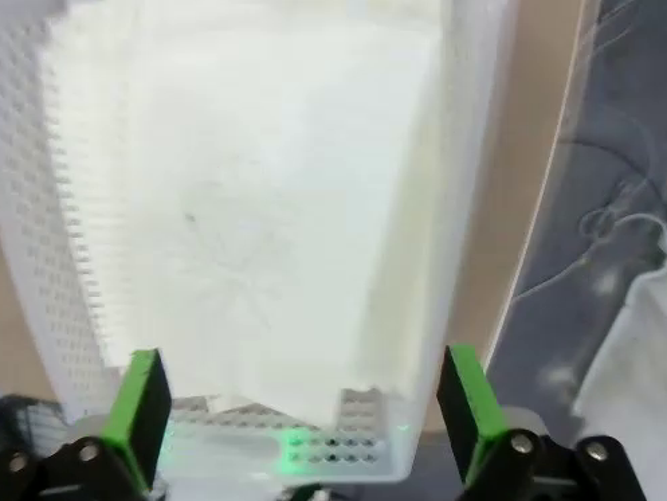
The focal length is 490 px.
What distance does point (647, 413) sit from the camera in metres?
1.181

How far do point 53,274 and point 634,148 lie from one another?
136.3cm

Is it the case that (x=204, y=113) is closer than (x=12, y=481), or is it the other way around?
(x=12, y=481)

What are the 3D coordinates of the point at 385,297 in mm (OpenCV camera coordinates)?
(27, 24, 248)

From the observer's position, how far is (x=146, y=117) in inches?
8.33

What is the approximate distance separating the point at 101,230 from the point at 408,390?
189mm

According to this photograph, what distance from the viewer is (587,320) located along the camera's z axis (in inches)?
56.27

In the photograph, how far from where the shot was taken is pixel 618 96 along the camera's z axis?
1.075 meters

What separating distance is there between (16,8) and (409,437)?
0.300m

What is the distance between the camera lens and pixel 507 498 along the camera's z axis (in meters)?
0.081

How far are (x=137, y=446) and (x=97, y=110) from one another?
0.168 meters

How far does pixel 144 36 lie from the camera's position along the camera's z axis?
0.191 m

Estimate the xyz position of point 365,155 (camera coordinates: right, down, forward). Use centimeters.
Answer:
(1.4, -4.3, 21.5)

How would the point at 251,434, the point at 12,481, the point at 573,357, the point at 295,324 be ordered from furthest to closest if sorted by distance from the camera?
the point at 573,357
the point at 251,434
the point at 295,324
the point at 12,481

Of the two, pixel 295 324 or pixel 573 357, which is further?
pixel 573 357

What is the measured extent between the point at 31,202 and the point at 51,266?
0.132 ft

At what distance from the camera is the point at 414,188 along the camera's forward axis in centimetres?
21.7

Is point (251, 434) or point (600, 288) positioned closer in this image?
point (251, 434)

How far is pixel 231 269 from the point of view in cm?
25.5

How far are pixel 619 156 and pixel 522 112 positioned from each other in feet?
3.775

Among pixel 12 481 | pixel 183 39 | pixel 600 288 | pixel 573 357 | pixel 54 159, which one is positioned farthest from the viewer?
pixel 573 357

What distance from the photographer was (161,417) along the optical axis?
12.8 centimetres

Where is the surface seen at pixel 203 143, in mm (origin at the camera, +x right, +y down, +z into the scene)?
(-61, -50, 218)
